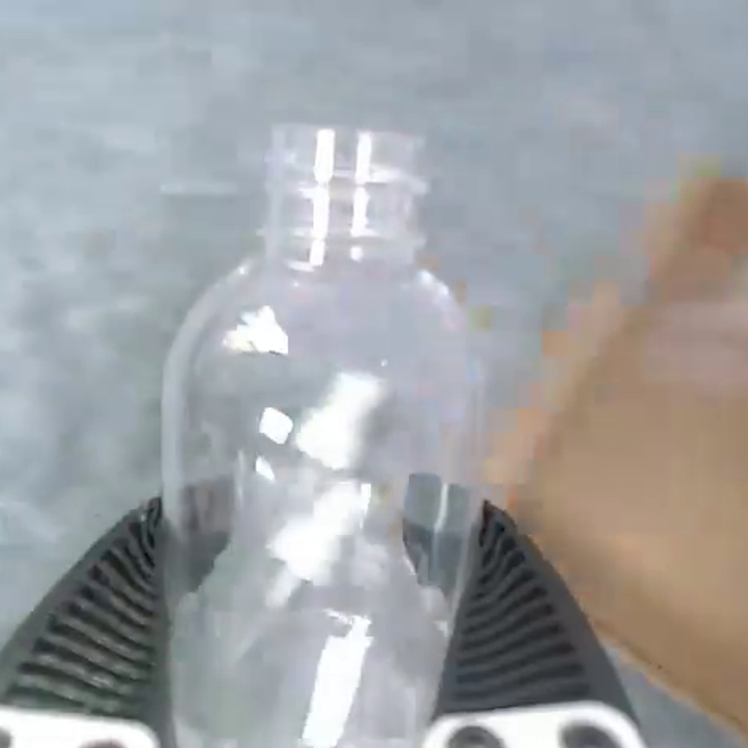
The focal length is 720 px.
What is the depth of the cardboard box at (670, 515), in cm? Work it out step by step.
Physical span: about 18.8 cm
Endpoints: (670, 202), (670, 689)
Apparent span = 689 - 202 = 487 px
Distance from the camera = focal length * physical span / apparent span = 720 * 18.8 / 487 = 27.8 cm
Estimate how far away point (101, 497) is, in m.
0.287
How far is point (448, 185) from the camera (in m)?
0.296
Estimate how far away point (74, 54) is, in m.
0.309
